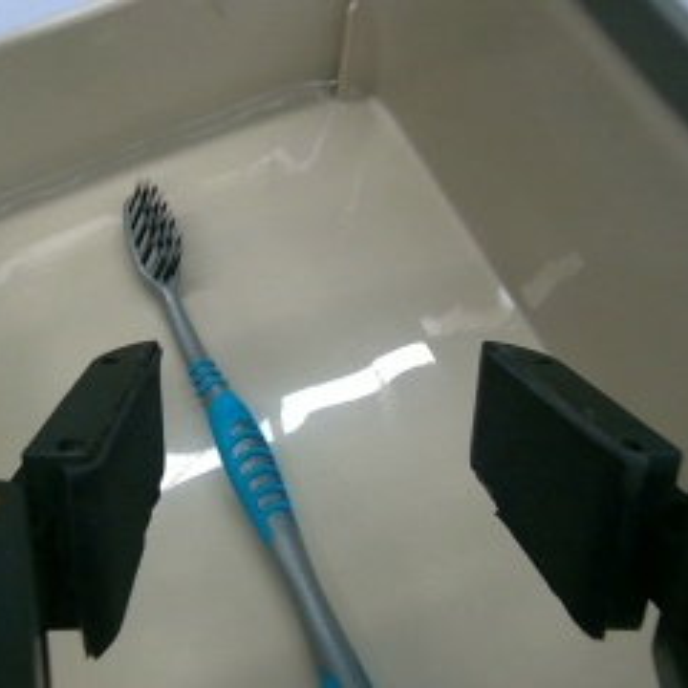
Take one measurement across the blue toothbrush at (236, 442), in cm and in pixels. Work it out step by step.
Physical size ≈ 1.2 cm
Edge pixels: (218, 450), (261, 432)
Size in the image = √((261 - 218)² + (450 - 432)²) = 47 px
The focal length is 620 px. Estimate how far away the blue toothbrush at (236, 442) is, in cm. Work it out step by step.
Depth = focal length · physical size / size in the image = 620 · 1.2 / 47 = 15.8 cm
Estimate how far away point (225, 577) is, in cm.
16.0
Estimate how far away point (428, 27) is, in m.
0.171
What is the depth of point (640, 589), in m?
0.071
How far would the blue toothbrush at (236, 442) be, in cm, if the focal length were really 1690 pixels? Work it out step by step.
Depth = focal length · physical size / size in the image = 1690 · 1.2 / 47 = 43.1 cm
